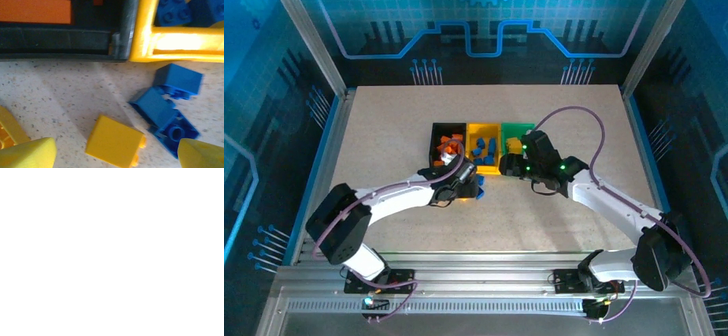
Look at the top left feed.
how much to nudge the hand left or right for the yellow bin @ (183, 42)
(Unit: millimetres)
51 to the right
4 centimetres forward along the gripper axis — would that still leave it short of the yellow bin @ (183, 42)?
Yes
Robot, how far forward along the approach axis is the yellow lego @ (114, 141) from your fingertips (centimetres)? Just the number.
1.9
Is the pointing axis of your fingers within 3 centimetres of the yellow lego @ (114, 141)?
Yes
